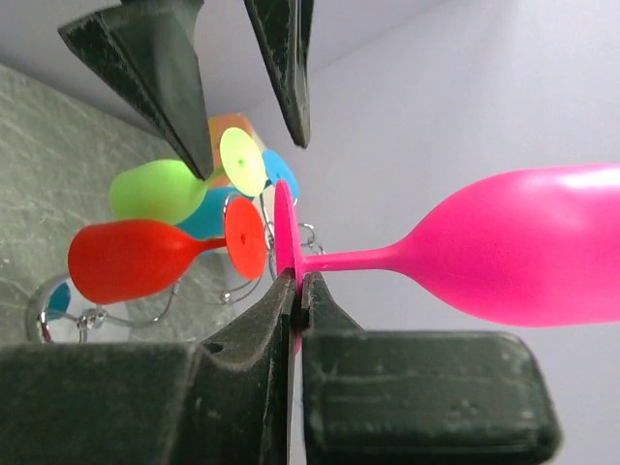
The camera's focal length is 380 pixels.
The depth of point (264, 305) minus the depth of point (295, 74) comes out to -5.4 centimetres.
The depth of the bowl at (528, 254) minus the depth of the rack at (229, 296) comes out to -74.0 centimetres.
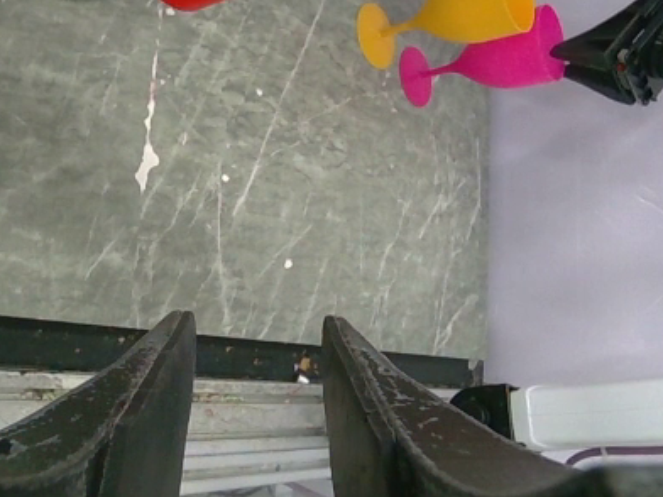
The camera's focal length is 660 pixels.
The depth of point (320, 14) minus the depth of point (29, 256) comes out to 26.4 centimetres.
